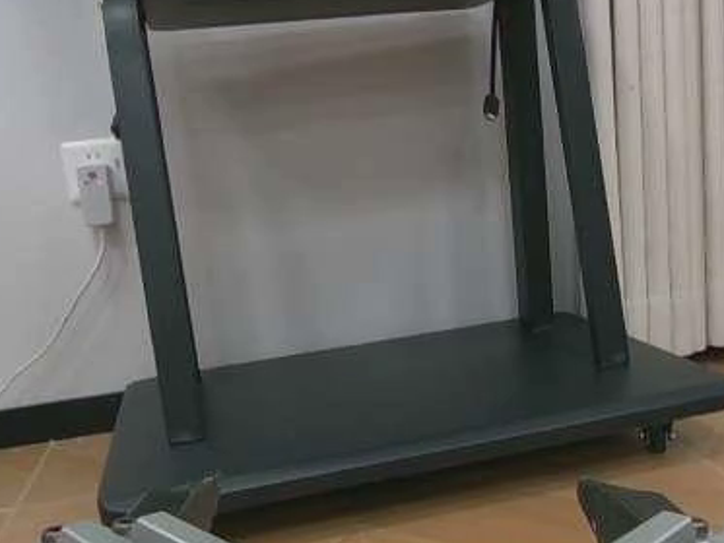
the depth at the spot at (360,92)? 114.3 cm
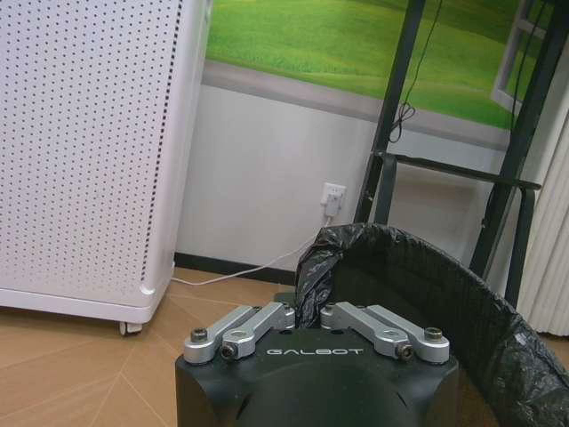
the depth at the wall socket at (332,197)? 132.5 cm
